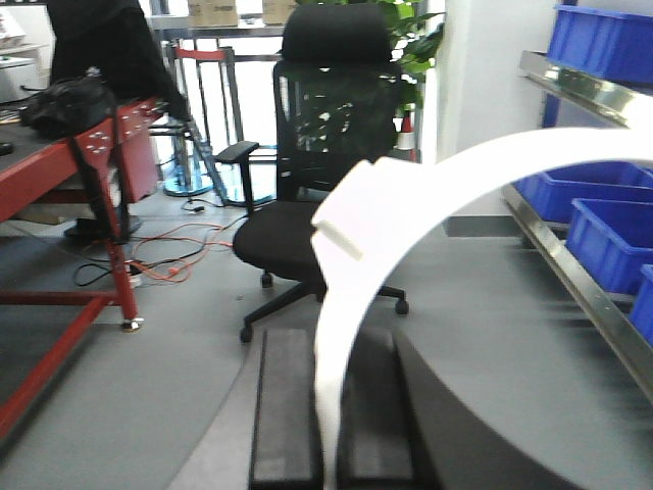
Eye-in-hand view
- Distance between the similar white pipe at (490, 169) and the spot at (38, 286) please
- 239 cm
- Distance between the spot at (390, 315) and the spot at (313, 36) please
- 103 cm
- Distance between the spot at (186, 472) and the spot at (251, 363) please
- 3 cm
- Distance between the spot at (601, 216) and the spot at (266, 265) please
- 106 cm
